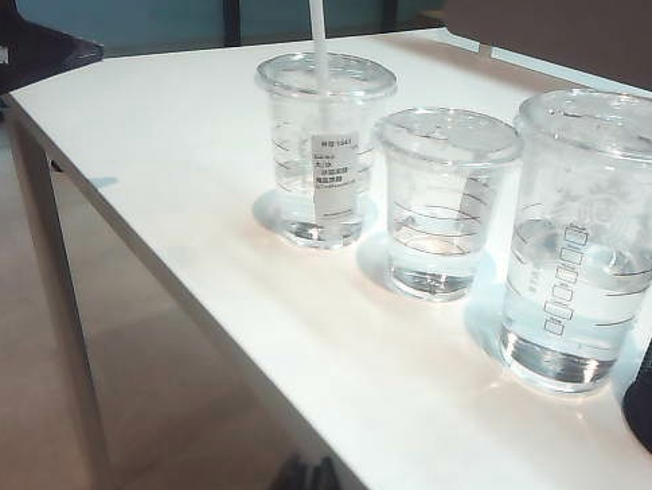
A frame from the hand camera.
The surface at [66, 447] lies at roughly 122.4 centimetres from the camera.
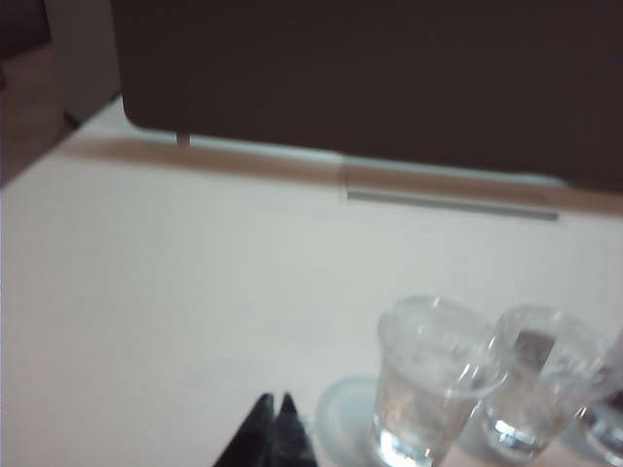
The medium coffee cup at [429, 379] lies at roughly 29.8 centimetres from the camera.
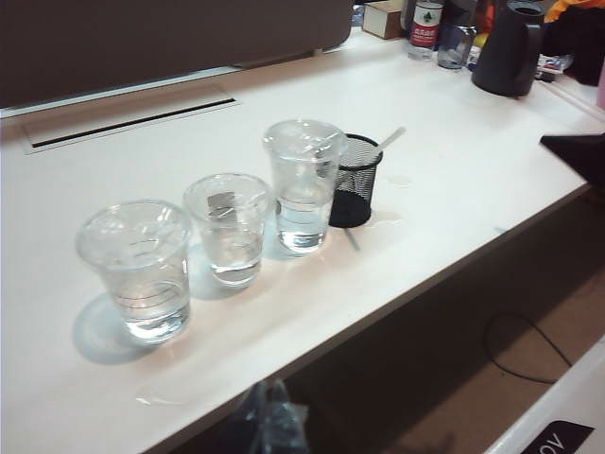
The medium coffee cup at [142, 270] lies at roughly 35.6 centimetres from the camera.
